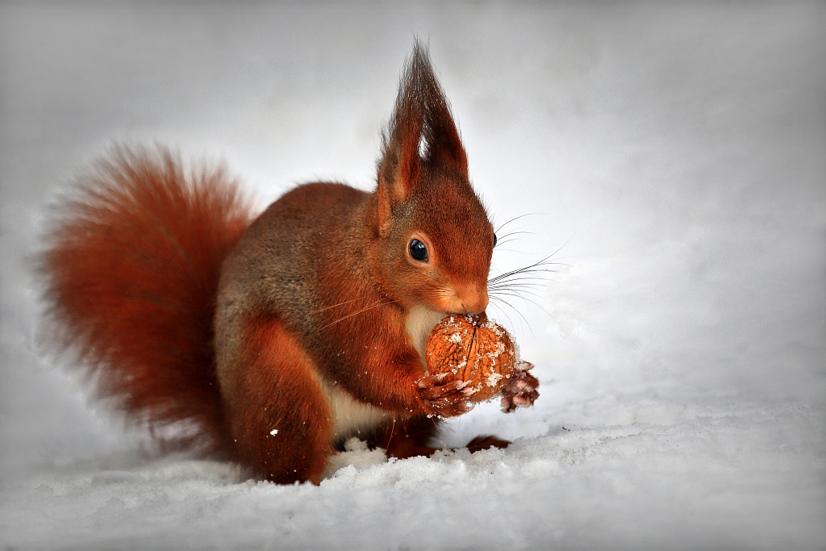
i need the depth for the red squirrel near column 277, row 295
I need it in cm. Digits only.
46.5
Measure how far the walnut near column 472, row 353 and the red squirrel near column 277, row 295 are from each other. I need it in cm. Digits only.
9.0
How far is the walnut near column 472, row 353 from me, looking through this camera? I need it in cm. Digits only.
42.8
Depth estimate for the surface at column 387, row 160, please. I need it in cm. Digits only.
45.5
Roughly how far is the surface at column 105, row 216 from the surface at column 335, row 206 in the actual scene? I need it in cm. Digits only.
11.1
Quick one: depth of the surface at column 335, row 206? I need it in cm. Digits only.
48.3
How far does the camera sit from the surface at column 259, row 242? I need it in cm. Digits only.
48.1
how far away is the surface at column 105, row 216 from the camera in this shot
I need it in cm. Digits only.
51.1
